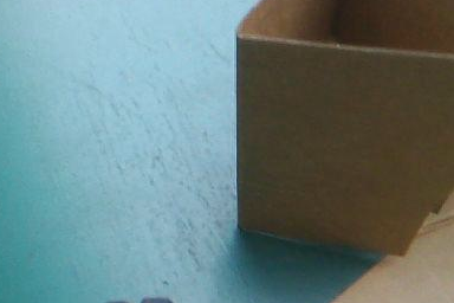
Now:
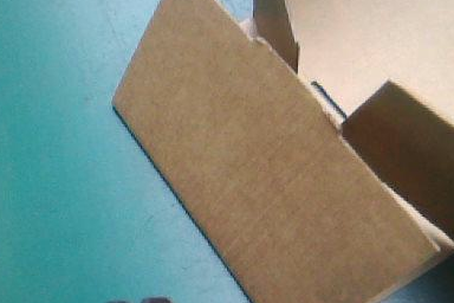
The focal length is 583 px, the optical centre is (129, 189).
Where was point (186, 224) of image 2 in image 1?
out of view
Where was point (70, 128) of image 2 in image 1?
[18, 293]
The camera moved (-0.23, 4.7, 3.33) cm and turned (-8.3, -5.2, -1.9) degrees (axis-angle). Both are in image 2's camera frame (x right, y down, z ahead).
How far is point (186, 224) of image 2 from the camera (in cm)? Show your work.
Match in image 1: out of view, so can't triangulate
Estimated depth: about 32.2 cm
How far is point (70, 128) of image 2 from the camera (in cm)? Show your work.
Match in image 1: (18, 293)
Lens distortion: small
Corrected for the turn = (18, 293) rotated by (8.3, 5.2, 1.9) degrees = (71, 204)
Shift in y = 204 - 128 = 76 px
Pixels from centre = 204 - 189 = 15 px
Depth = (focal length * move down - pixels from centre * move ahead) / shift = (583 * 4.7 - 15 * 3.33) / 76 = (2740.1 - 49.95) / 76 = 2690.15 / 76 = 35.4 cm
